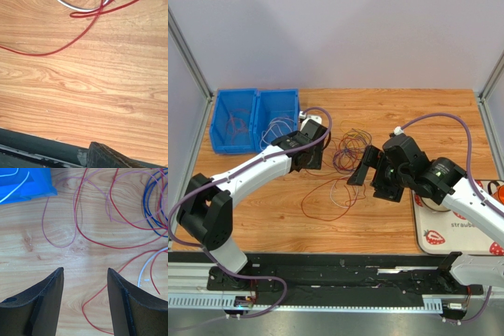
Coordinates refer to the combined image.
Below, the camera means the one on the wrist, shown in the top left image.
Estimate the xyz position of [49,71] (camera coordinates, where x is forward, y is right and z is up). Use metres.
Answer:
(0.366, -0.039, 0.014)

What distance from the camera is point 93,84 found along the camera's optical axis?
35.1 centimetres

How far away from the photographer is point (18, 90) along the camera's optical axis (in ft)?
1.284

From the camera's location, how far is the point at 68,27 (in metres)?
0.341

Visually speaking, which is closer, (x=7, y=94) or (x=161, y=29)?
(x=161, y=29)

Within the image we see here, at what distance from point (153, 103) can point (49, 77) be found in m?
0.111

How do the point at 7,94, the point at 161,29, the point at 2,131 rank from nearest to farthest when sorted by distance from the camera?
the point at 161,29, the point at 7,94, the point at 2,131

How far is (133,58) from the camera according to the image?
32.7cm

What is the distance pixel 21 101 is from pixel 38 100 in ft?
0.081

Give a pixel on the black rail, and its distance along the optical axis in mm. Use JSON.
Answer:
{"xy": [16, 166], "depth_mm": 429}

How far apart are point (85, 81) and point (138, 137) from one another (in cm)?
7.8

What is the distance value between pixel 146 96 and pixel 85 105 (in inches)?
2.53

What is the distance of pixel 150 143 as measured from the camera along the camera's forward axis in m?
0.348

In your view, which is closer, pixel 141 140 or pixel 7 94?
pixel 141 140

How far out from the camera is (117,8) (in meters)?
0.314

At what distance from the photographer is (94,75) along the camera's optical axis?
347 millimetres

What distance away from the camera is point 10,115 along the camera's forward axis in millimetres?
408

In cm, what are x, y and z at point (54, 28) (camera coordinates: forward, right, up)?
(34.8, -3.2, 5.8)
